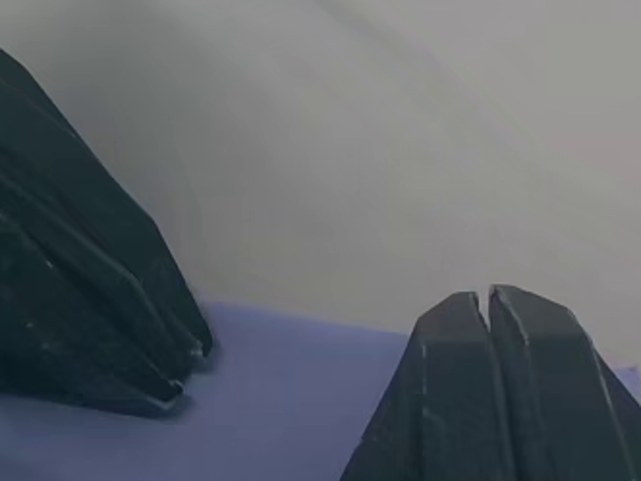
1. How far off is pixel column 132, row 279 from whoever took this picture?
9.8 cm
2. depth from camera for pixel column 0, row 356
9.3 cm
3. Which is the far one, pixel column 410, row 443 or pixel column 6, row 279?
Pixel column 6, row 279
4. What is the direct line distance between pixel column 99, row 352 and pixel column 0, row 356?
1.1 cm
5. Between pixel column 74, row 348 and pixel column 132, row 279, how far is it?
1.1 cm
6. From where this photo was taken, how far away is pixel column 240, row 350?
10.9 cm
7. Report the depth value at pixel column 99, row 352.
9.6 cm
